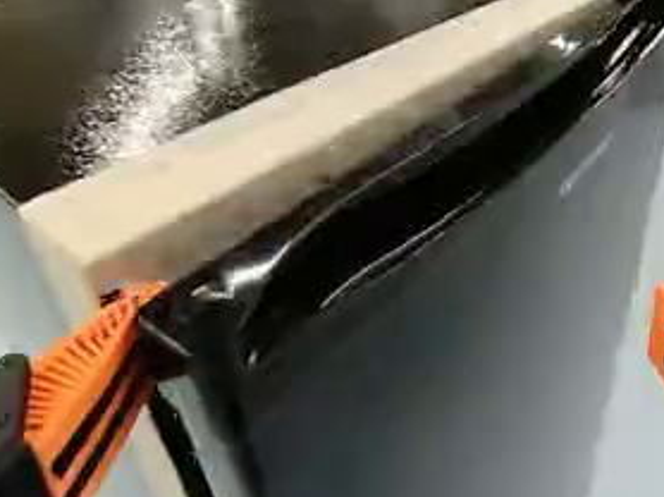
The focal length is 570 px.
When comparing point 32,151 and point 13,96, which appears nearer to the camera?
point 32,151

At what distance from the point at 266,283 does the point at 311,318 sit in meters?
0.022

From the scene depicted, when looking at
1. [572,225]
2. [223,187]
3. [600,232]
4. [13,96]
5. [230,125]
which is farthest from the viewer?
[600,232]

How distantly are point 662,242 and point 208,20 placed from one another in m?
1.293

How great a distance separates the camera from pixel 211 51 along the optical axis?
1.048ft

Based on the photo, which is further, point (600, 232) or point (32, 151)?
point (600, 232)

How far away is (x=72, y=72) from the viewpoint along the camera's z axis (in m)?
0.315

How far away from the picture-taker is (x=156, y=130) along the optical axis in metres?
0.247

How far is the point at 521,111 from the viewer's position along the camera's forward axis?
27.0 centimetres

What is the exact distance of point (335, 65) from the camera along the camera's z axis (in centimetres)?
28.4

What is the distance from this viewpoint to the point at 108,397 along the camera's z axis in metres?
0.145

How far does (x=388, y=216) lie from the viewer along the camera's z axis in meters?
0.221

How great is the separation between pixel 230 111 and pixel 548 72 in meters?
0.167

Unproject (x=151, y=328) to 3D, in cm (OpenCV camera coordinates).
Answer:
(-4.6, 2.0, 16.4)

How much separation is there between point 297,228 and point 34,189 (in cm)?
9.5

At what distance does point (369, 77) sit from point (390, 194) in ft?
0.250

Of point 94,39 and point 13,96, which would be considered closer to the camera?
point 13,96

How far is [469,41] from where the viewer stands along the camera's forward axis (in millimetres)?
292

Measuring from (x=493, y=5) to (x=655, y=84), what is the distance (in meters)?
0.144

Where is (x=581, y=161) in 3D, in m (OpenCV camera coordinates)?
(0.147, -0.050, 0.315)

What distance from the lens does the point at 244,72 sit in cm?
28.8

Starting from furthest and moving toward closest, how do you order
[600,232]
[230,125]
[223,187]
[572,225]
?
[600,232], [572,225], [230,125], [223,187]

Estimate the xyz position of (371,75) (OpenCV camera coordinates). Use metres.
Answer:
(0.019, -0.084, 0.269)
